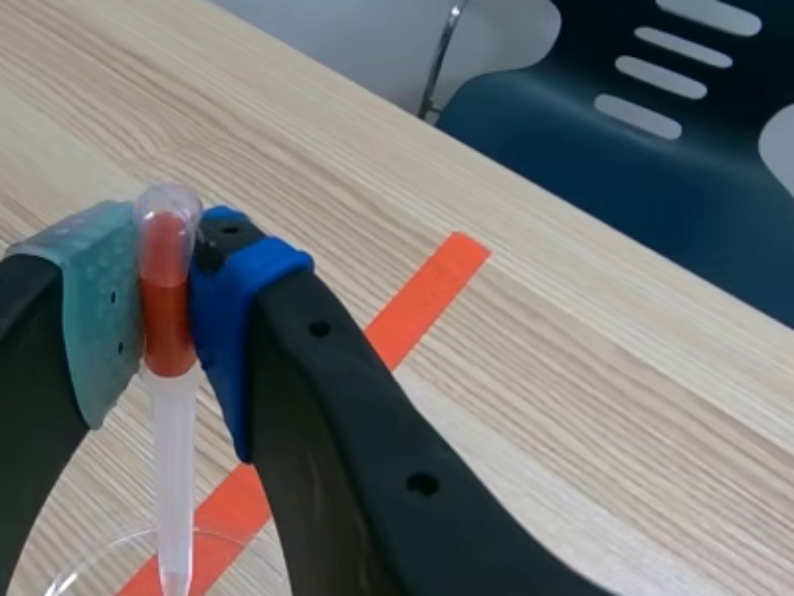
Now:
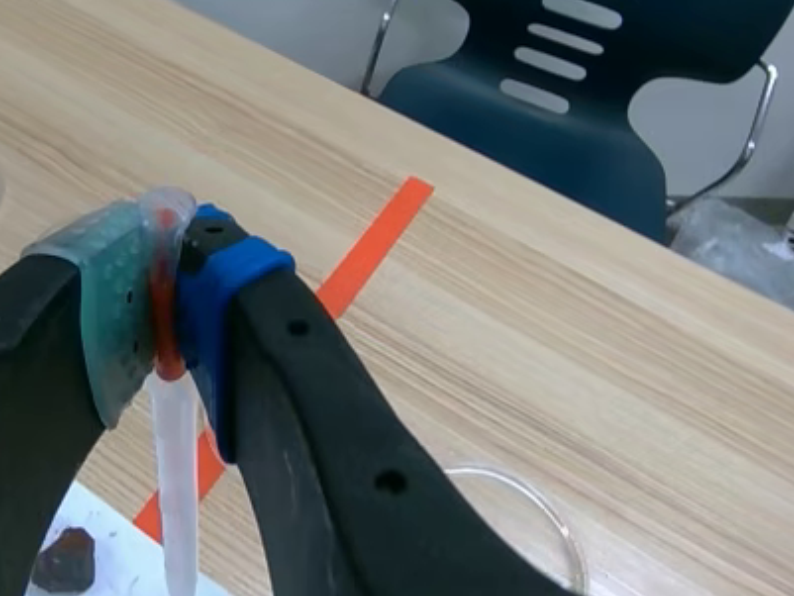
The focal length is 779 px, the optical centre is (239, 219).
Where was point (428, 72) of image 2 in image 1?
[505, 82]
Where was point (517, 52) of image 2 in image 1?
[620, 62]
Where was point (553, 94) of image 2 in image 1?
[663, 115]
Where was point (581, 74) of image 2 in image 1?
[700, 92]
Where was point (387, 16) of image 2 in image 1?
[456, 11]
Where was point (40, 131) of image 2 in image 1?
out of view
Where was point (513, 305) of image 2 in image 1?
[610, 465]
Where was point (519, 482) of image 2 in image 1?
out of view
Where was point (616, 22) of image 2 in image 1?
[753, 28]
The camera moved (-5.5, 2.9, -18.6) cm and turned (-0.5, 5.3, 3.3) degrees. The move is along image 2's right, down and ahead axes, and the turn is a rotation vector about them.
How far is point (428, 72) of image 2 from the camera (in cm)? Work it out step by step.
Same point in image 1: (505, 82)
Lens distortion: small
Corrected for the turn = (505, 82) rotated by (0.5, -5.3, -3.3) degrees = (419, 66)
Shift in x = 419 - 428 = -9 px, too small to triangulate
Depth by eye: about 119.1 cm
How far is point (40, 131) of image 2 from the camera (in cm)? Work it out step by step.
Same point in image 1: out of view, so can't triangulate
Depth by eye: about 53.4 cm
